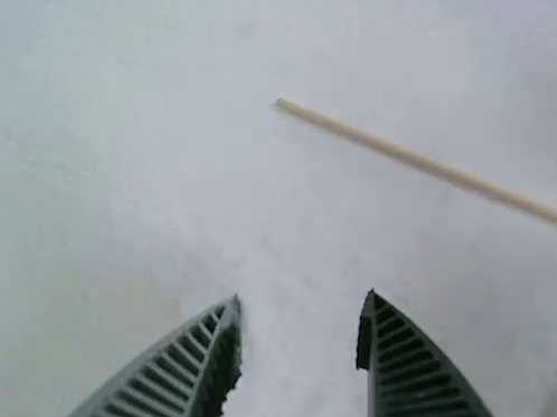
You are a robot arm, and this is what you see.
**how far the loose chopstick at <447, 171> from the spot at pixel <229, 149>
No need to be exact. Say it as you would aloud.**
Twelve centimetres.

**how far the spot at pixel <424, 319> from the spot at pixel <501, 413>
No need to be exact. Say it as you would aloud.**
Five centimetres.

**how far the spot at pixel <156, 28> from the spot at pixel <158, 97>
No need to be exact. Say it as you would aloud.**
Six centimetres.

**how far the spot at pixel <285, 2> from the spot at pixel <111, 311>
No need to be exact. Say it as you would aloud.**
Twenty-three centimetres.

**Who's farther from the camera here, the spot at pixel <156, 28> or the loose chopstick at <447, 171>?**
The spot at pixel <156, 28>.

